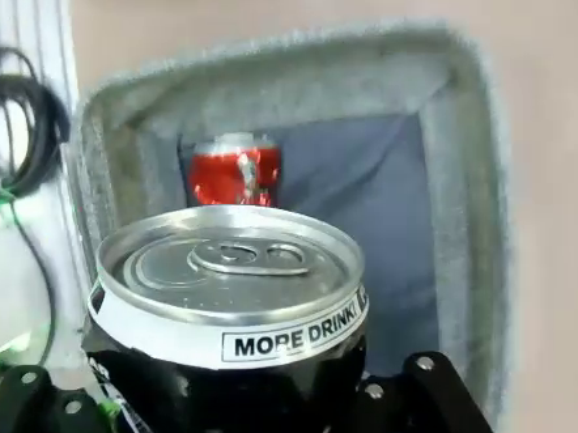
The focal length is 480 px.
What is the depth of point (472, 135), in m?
0.242
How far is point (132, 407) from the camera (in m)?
0.103
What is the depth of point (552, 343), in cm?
28.2
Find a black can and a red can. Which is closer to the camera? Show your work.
Black can: at (232, 308), depth ≈ 10.0 cm
Red can: at (234, 172), depth ≈ 26.0 cm
Comparison: 10.0 < 26.0
Answer: black can
